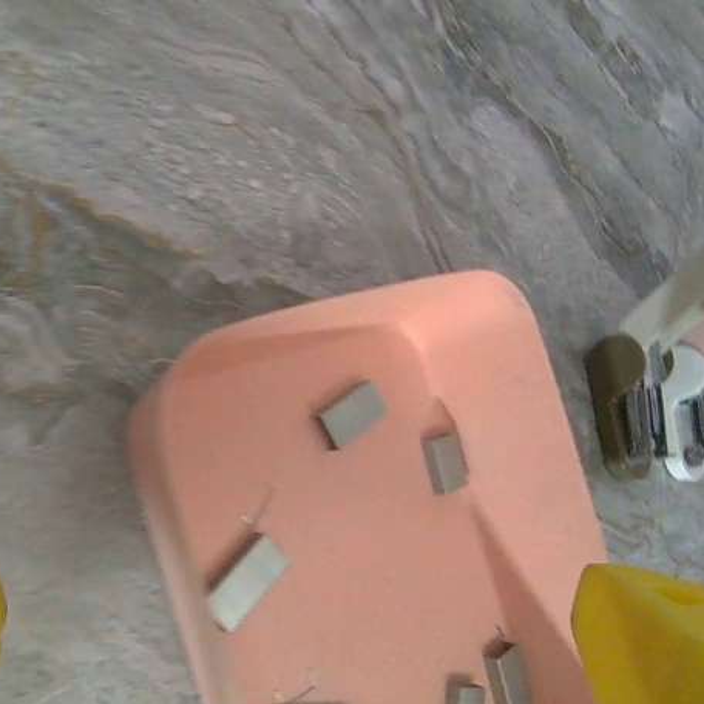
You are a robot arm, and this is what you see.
Distance from the claw tips to the stapler at (661,371) is estimated at twenty-five centimetres.
Distance from the claw tips to the pink tray at (406,578) is estimated at twelve centimetres.
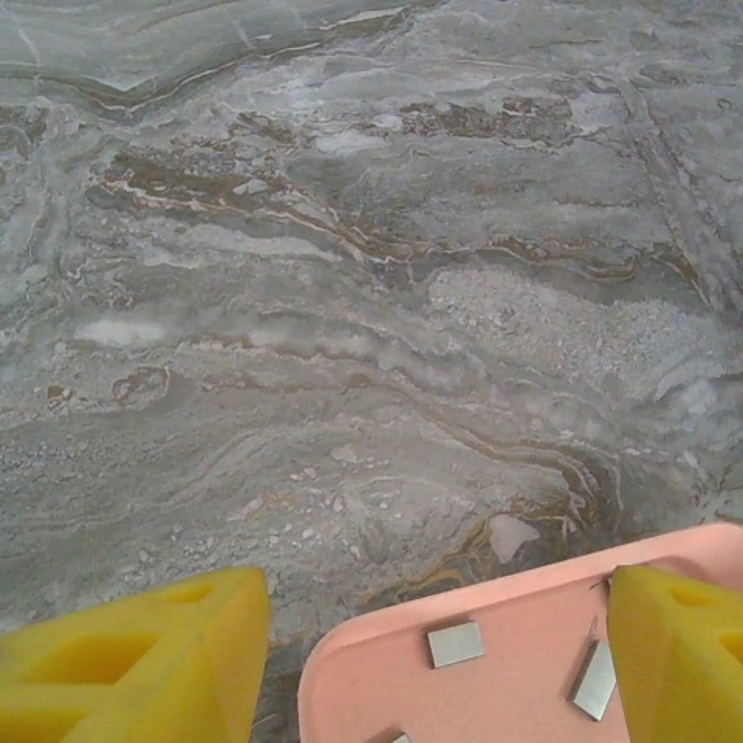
Distance from the claw tips to the pink tray at (372,688) is estimated at fourteen centimetres.
